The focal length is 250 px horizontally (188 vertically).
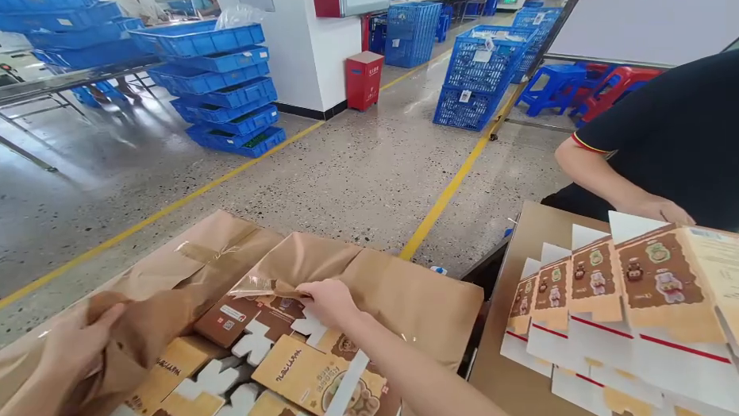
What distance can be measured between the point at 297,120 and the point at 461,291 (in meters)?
2.168

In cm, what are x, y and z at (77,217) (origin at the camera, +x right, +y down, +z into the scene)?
(-192.8, 8.6, 157.2)

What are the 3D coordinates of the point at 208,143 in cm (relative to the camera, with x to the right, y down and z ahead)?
(-119.1, -63.0, 180.1)

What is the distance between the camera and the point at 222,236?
666 mm

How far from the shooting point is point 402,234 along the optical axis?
1.382 meters

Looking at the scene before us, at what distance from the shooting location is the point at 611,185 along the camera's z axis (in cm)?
59.0

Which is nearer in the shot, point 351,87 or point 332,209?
point 332,209

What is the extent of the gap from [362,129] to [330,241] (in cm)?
198.8

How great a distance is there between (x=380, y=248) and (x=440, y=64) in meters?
4.118

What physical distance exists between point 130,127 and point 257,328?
324.8cm

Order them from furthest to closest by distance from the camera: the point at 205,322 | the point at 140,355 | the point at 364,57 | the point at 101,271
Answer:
the point at 364,57, the point at 101,271, the point at 205,322, the point at 140,355

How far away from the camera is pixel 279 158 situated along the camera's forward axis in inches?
72.40

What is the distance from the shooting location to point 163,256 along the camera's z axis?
2.122 ft

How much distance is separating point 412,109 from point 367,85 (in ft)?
2.027

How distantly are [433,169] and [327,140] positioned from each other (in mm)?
911

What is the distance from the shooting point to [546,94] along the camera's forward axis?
2.412m

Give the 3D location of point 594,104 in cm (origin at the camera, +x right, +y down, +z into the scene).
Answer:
(201.6, -122.5, 226.7)

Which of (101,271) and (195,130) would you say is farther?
(195,130)

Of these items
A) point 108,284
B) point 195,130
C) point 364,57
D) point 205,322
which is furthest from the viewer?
point 364,57

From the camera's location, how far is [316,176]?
5.606 ft

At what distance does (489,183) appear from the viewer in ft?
5.857

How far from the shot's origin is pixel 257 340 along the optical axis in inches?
13.99

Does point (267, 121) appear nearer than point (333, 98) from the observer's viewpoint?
Yes
